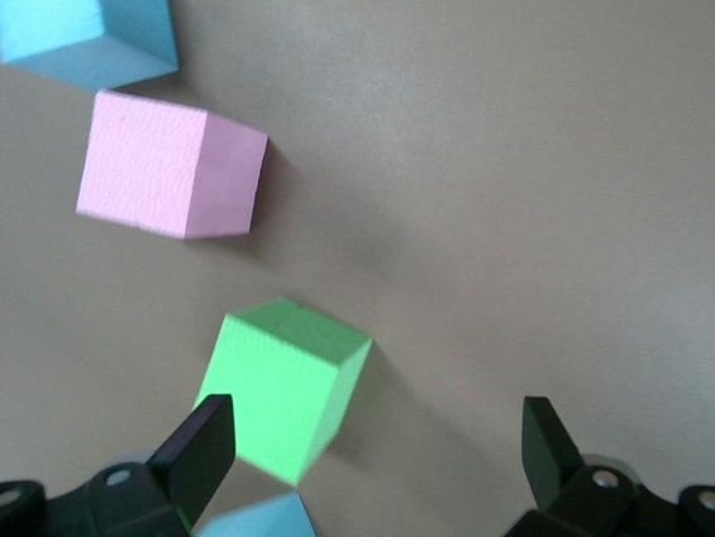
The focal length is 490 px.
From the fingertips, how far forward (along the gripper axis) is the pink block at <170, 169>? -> 2.9in
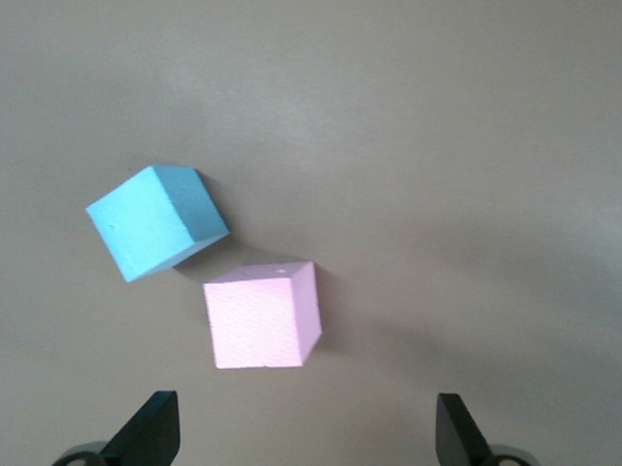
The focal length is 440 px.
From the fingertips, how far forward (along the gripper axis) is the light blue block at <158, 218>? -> 5.3in
